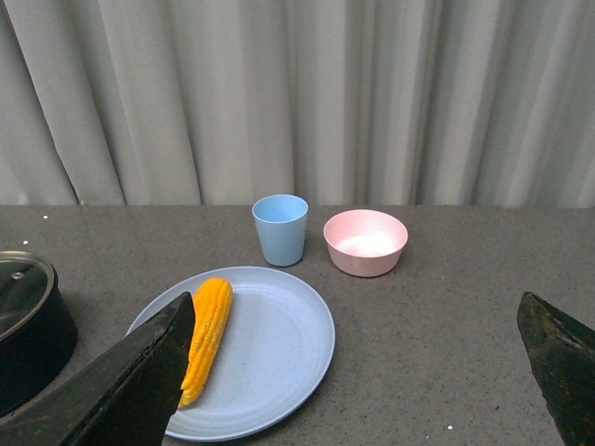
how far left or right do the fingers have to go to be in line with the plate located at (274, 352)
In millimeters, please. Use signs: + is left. 54
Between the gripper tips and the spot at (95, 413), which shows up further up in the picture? the gripper tips
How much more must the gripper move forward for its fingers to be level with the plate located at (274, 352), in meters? 0.217
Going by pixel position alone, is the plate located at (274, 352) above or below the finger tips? below
